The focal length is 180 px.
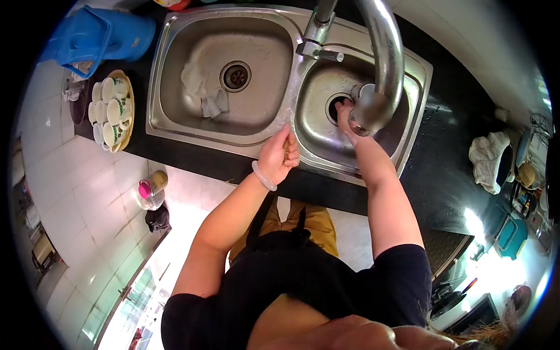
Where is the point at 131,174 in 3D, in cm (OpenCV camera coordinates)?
(-147.3, -3.4, 123.4)

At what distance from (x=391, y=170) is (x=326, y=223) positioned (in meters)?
0.34

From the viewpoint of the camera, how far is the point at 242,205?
0.33 meters

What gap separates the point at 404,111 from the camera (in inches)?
15.75

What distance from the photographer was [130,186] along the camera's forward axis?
1216mm

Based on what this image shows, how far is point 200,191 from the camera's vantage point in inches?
56.05

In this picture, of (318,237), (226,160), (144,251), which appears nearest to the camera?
(226,160)

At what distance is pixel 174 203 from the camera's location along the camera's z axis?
1492 mm

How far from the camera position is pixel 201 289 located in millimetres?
205

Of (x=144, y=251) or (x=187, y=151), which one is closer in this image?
(x=187, y=151)

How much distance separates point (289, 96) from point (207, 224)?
324mm

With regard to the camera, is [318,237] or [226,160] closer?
[226,160]

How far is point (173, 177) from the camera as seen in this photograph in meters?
1.45

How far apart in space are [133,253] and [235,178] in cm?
195.4

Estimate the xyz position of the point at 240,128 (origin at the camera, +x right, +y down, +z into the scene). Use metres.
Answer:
(-0.149, -0.161, 0.551)

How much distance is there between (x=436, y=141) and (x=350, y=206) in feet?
1.07

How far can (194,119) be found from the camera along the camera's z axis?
520 mm

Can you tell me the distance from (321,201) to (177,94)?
587 millimetres

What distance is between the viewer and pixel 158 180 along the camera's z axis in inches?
49.98

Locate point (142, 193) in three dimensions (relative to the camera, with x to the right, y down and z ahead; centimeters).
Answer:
(-124.3, 13.3, 117.6)

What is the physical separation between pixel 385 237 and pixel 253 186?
250 millimetres

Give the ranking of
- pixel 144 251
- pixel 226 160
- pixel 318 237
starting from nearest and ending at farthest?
pixel 226 160, pixel 318 237, pixel 144 251
